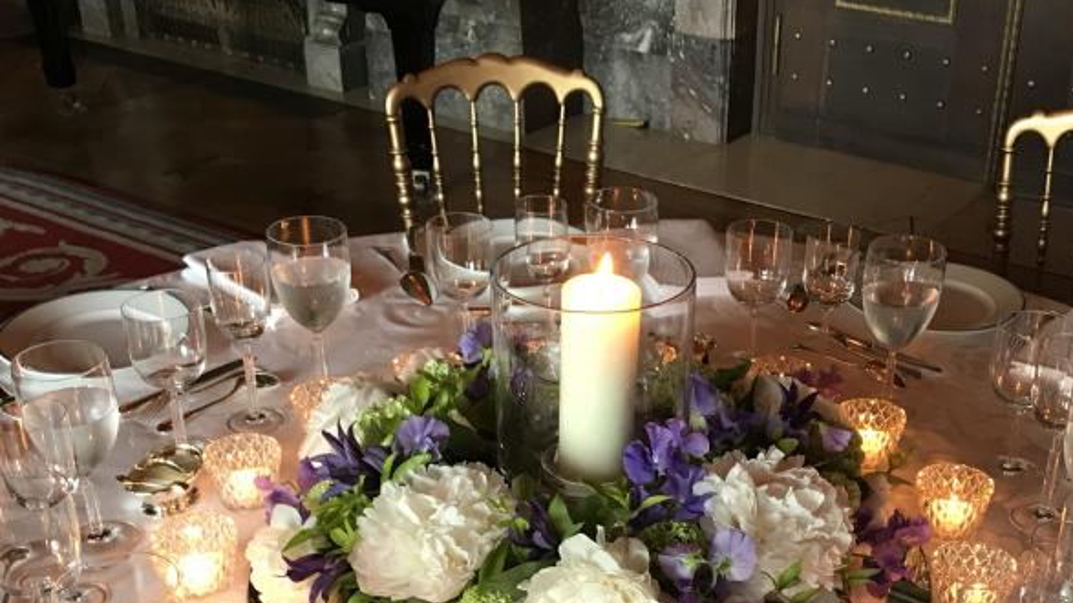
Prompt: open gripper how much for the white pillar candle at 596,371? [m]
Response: 0.059 m

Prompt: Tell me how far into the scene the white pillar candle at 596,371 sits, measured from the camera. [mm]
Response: 1511 mm

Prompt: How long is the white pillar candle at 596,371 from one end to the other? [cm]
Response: 17.8 cm

